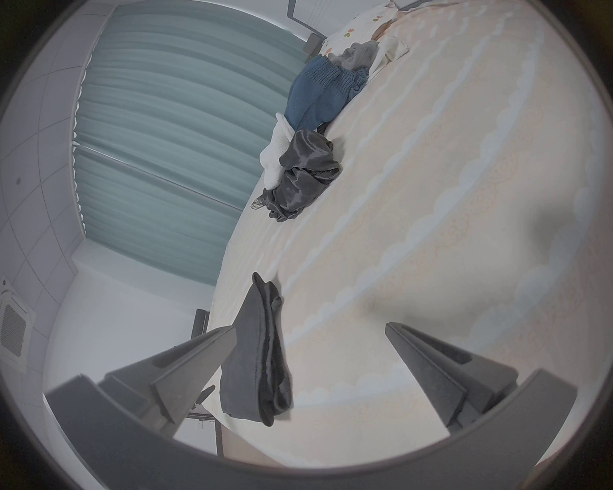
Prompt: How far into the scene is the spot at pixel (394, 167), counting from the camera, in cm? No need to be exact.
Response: I'd estimate 14 cm.

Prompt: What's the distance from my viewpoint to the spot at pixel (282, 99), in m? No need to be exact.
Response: It's about 1.10 m away.

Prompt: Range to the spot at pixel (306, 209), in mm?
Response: That's 281 mm.

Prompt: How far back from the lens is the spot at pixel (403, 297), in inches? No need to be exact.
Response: It's about 4 in away.

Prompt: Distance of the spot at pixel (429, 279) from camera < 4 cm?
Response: no

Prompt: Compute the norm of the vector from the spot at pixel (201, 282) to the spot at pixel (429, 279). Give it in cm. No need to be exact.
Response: Estimated: 303 cm.

